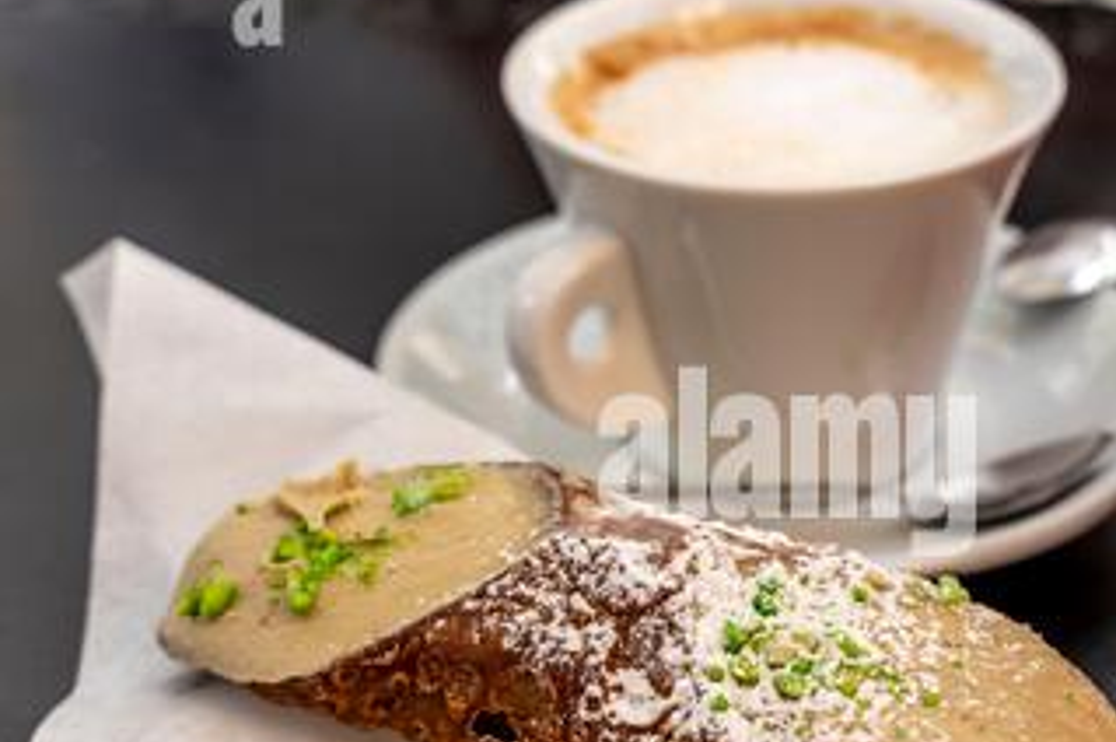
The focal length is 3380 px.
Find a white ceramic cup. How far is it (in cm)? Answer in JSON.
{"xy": [764, 246], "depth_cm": 57.1}
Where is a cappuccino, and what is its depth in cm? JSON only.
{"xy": [785, 96], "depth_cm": 60.4}
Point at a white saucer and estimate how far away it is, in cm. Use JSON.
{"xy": [988, 365], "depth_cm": 64.4}
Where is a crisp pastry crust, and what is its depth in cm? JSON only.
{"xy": [757, 719], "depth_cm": 47.4}
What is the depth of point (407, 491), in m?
0.518
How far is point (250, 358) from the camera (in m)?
0.581
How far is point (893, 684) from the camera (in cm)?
47.8
